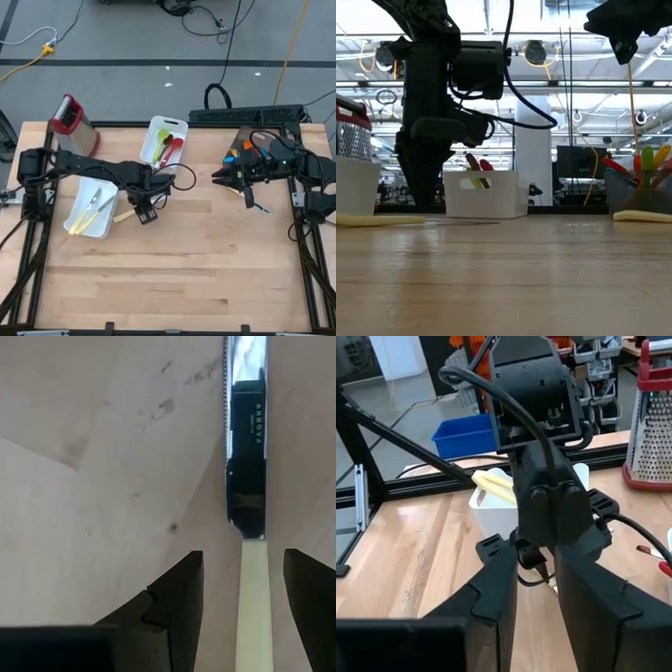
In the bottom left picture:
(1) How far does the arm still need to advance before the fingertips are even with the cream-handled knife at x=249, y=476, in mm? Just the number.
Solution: 13
